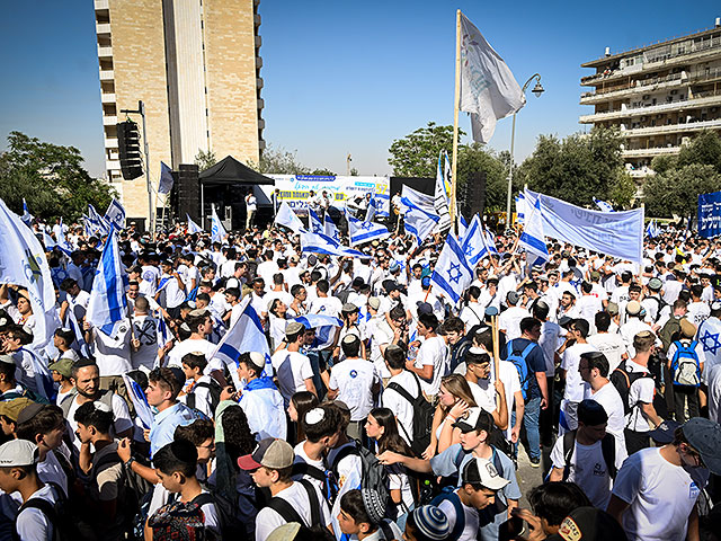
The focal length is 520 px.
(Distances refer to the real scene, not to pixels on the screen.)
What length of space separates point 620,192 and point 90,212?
1500 inches

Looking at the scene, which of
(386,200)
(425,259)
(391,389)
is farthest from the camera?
(386,200)

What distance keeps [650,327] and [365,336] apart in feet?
12.5

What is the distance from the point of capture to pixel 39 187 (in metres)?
28.8

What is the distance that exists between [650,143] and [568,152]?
31262 mm

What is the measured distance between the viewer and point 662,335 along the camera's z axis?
686cm

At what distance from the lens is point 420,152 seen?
57.3m

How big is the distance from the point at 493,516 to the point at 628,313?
4.32 metres

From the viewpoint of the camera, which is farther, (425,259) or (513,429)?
(425,259)

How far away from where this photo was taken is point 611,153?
41.8 metres

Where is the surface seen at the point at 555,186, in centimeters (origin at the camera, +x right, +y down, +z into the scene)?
(1547, -664, 4097)

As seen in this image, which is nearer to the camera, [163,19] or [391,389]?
[391,389]

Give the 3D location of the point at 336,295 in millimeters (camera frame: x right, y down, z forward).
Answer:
(-410, 429, 8758)

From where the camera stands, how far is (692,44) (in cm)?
6122

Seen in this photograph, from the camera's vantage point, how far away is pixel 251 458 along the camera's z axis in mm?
3129

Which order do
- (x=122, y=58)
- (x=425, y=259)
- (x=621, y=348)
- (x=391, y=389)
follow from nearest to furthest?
(x=391, y=389)
(x=621, y=348)
(x=425, y=259)
(x=122, y=58)

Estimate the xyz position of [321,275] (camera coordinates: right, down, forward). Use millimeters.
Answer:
(-660, 86, 8797)

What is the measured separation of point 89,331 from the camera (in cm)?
660

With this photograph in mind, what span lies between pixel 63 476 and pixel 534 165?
43.5 metres

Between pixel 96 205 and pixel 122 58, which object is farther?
pixel 122 58

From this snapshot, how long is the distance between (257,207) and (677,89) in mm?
56053

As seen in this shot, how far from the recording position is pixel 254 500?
373cm

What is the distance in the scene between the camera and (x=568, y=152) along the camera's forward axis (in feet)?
134
